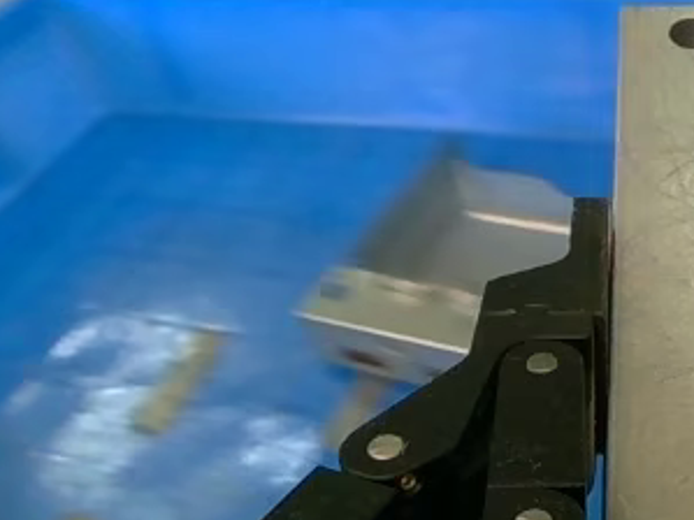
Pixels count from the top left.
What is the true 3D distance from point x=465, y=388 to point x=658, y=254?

1.8 inches

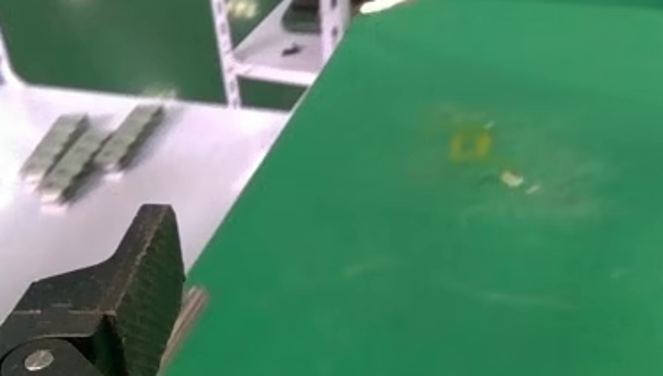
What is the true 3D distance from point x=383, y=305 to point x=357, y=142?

6.8 inches

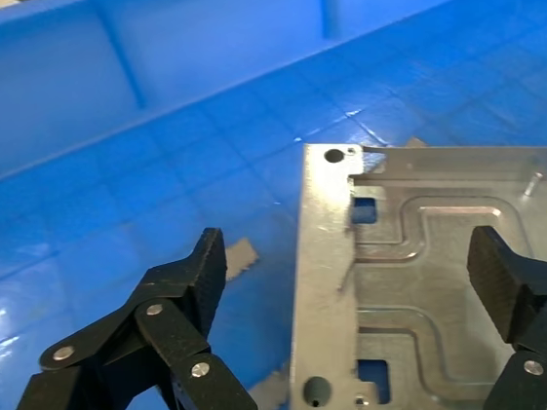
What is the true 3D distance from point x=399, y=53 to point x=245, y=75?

5.7 inches

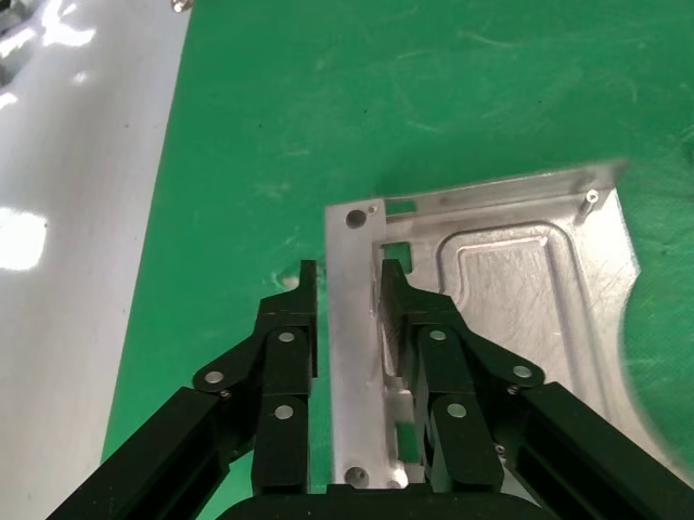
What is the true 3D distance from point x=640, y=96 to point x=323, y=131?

5.3 inches

